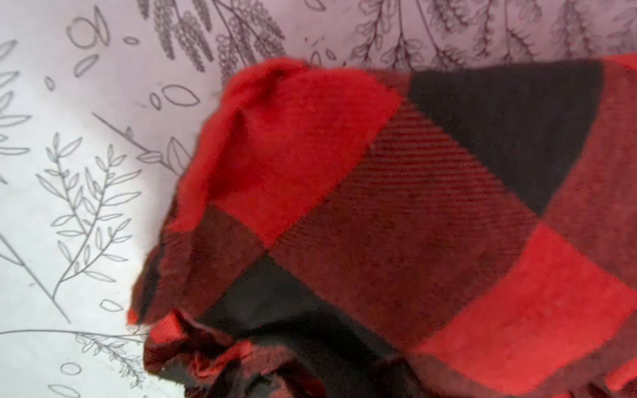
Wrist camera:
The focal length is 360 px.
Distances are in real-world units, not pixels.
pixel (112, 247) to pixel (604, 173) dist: 12.3 cm
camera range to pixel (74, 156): 9.0 cm
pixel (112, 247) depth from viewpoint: 10.6 cm
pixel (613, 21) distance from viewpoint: 10.9 cm
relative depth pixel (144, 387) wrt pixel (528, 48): 3.3 cm
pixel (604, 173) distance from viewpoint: 6.9 cm
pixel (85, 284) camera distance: 11.0 cm
